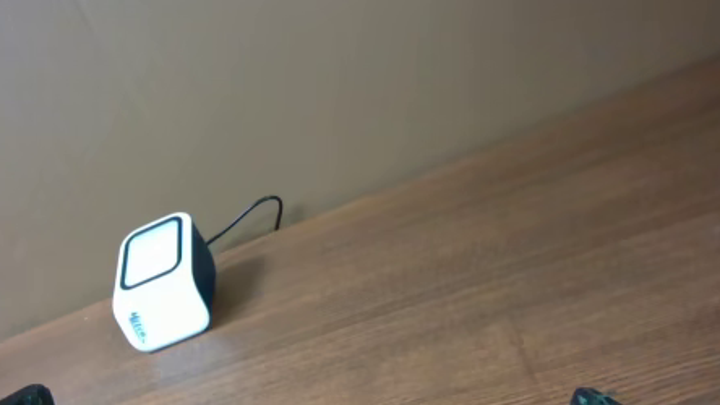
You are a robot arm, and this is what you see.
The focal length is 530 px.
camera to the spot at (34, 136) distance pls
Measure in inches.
23.4
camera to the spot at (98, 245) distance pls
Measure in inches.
25.8
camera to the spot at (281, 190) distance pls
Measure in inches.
25.4
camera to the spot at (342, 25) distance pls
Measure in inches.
22.6
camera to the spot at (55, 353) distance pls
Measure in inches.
23.1
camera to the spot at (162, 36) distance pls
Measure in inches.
22.2
